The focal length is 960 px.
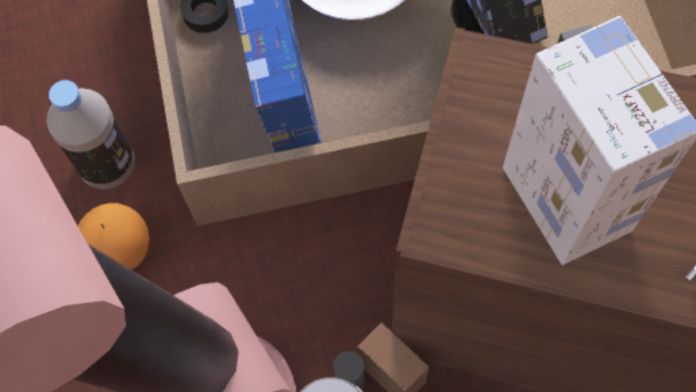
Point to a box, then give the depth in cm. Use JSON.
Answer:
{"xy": [392, 364], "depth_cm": 94.6}

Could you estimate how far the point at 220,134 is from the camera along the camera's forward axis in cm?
113.9

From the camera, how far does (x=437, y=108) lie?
790 millimetres

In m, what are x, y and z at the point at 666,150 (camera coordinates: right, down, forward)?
(0.194, -0.027, 0.589)

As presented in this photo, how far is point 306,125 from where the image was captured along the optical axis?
3.236 feet

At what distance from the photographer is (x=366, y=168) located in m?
1.05

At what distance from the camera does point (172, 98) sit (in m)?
1.03

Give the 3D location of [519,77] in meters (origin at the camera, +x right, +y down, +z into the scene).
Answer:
(0.142, -0.098, 0.800)

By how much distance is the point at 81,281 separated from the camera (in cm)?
47.1

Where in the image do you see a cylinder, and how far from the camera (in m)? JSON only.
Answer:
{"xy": [350, 368], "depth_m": 0.948}

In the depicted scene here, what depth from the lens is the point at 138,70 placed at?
1180 millimetres

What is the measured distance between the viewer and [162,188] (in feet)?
3.67
